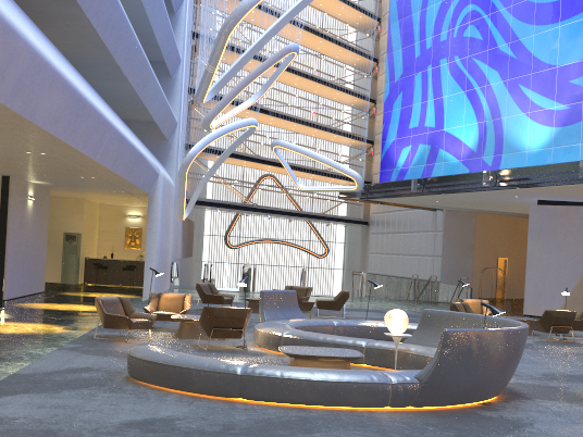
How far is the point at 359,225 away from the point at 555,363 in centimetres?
4469

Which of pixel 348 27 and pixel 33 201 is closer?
pixel 33 201

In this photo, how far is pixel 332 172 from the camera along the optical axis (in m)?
56.8

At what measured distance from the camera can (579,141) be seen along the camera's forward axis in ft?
95.9

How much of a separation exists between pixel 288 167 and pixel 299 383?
30.1 meters

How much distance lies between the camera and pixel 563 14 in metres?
30.4

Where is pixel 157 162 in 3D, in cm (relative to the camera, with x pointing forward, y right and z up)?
(3362, -467, 194)

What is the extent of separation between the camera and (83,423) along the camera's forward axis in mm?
9324

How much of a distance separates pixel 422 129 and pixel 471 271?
10.8 metres

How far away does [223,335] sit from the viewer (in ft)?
55.4

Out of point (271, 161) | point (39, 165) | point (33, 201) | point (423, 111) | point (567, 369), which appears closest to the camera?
point (567, 369)

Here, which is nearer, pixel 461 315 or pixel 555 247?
pixel 461 315

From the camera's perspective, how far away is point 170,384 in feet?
38.1

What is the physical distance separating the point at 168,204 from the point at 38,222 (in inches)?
263

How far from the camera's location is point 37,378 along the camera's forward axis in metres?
12.1

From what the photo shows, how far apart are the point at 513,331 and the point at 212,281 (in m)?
28.4

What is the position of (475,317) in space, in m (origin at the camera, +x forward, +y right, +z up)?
(14.76, 2.83, -1.53)

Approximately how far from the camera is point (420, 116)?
39.0 metres

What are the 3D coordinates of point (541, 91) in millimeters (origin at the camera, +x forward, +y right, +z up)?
(31286, 8052, 4078)

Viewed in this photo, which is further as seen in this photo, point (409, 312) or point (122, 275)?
point (122, 275)

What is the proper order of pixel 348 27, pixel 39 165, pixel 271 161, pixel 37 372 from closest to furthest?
pixel 37 372 → pixel 39 165 → pixel 271 161 → pixel 348 27

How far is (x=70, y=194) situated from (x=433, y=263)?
19981mm

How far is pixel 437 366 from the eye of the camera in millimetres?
11238
